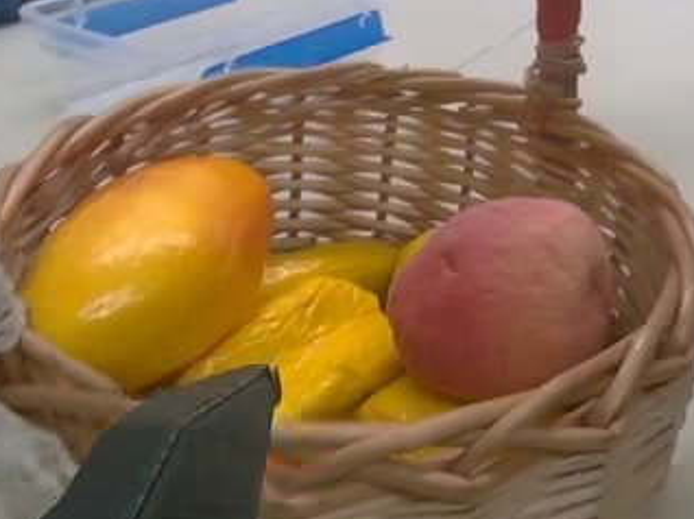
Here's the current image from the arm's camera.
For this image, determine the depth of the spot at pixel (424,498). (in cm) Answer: 15 cm
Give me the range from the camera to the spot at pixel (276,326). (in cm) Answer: 25 cm
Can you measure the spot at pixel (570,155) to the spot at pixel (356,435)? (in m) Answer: 0.15 m
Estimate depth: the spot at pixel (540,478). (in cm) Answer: 16 cm
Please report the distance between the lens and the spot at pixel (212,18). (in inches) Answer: 28 in
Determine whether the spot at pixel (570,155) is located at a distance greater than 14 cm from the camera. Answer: Yes
